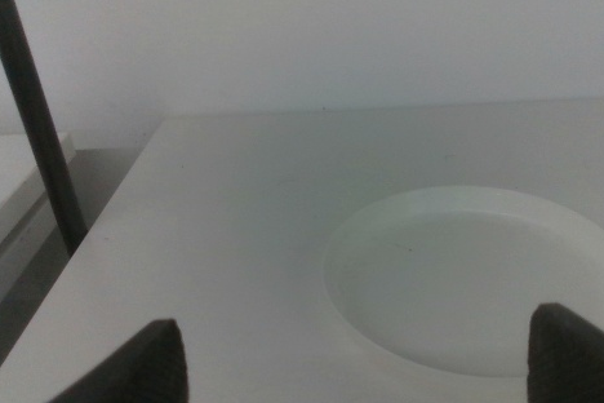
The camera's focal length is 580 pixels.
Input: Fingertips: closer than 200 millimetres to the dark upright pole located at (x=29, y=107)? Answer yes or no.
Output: No.
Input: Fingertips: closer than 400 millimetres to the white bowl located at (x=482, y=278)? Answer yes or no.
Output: Yes.
